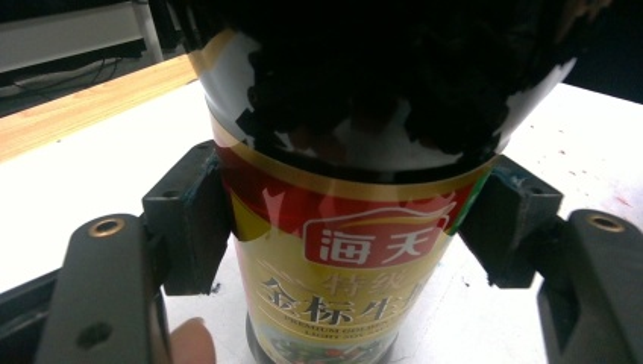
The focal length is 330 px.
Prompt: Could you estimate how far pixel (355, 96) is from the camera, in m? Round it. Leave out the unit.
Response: 0.05

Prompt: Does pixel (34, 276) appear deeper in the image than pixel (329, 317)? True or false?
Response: true

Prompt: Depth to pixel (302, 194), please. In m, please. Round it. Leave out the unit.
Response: 0.07

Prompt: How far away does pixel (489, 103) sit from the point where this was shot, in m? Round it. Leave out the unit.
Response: 0.05

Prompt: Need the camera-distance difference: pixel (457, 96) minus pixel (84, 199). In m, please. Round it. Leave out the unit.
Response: -0.18

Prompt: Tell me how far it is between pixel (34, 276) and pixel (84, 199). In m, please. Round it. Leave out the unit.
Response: 0.07

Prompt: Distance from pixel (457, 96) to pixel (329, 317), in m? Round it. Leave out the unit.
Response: 0.07

